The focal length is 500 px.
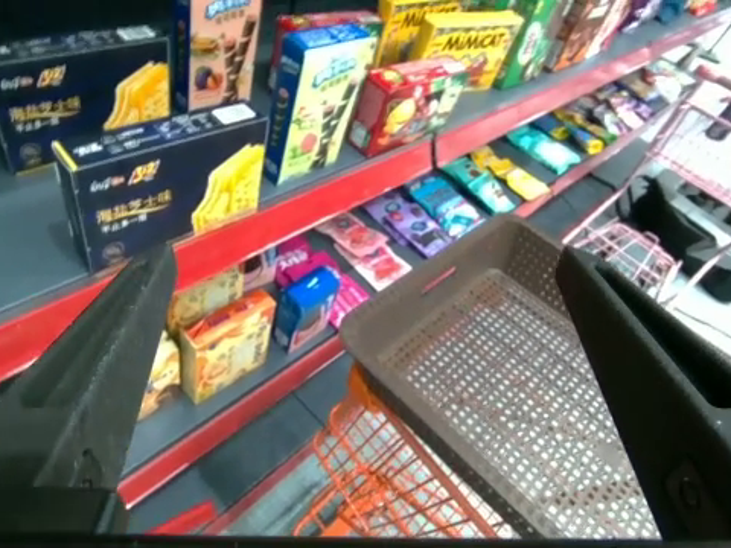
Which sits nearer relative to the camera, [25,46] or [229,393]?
[25,46]

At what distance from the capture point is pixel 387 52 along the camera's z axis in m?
0.736

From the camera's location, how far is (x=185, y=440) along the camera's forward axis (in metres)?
0.758

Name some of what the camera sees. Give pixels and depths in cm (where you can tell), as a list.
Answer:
- orange wire basket (381, 472)
- perforated cart basket (518, 379): 62.7 cm

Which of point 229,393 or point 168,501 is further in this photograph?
point 168,501

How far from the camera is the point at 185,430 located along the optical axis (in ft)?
2.499

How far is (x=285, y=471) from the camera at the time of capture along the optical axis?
1.187m

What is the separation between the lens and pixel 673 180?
7.604 feet

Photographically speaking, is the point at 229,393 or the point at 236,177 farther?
the point at 229,393

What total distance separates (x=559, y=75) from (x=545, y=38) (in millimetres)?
137

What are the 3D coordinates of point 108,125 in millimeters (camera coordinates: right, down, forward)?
(-263, -152, 488)

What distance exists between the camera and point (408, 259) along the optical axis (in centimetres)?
114.6

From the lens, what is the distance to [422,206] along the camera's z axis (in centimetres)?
125.4

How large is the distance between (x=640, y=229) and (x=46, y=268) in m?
2.443

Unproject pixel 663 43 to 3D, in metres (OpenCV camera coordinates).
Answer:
(0.767, -0.598, 1.329)

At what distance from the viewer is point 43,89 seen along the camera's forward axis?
1.373ft

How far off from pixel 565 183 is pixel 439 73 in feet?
3.772

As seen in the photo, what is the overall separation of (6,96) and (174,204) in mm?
175
